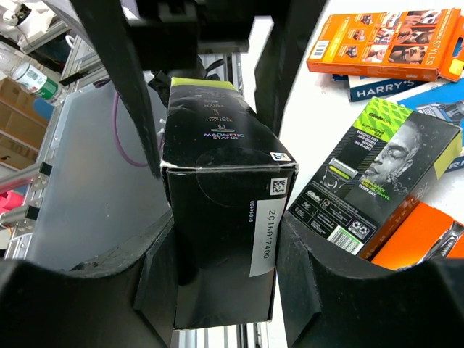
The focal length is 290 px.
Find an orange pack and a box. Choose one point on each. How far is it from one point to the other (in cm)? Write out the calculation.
Orange pack: at (411, 45), depth ≈ 36.5 cm
Box: at (396, 148), depth ≈ 29.6 cm
Difference across the image ≈ 15.3 cm
Depth difference = 36.5 − 29.6 = 6.9 cm
Straight-line distance = √(difference across the image² + depth difference²) = √(15.3² + 6.9²) = 16.8 cm
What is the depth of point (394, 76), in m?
0.379
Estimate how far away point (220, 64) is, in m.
0.614
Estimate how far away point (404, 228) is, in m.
0.312
